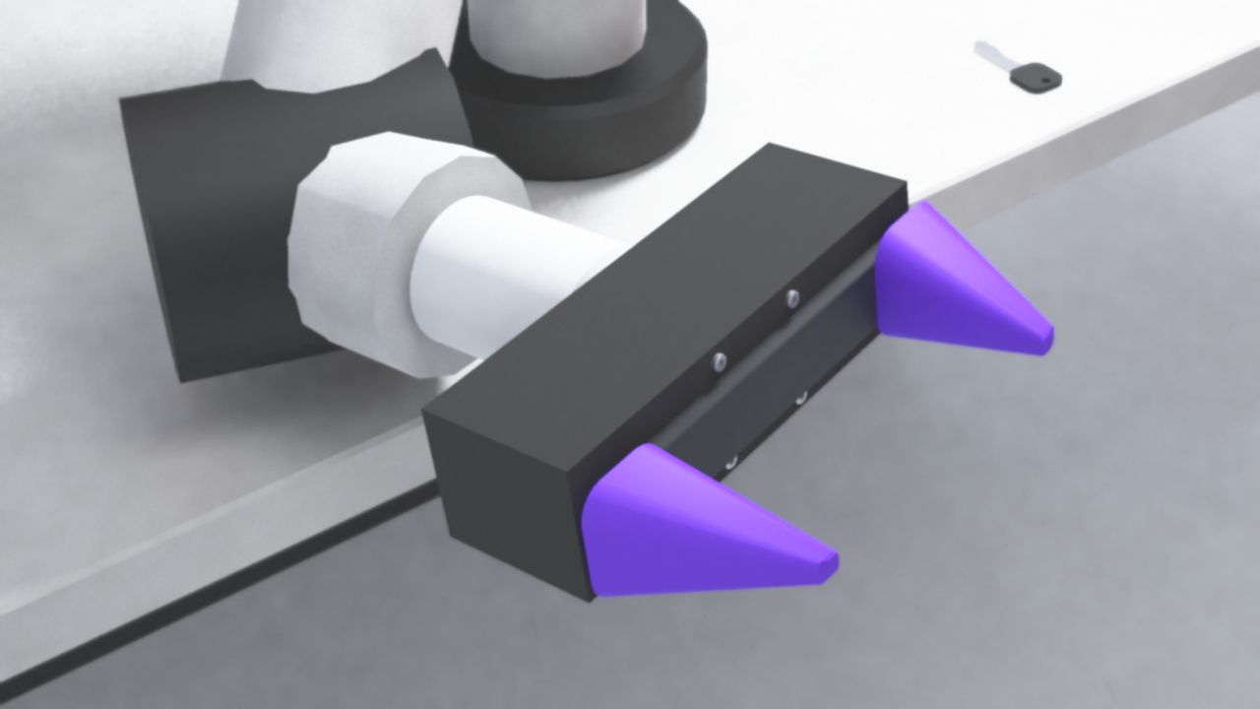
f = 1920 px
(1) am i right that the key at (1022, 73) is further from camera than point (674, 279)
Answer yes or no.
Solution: yes
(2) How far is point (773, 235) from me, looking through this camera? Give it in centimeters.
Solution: 54.8 centimeters
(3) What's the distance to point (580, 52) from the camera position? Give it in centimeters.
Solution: 75.9 centimeters
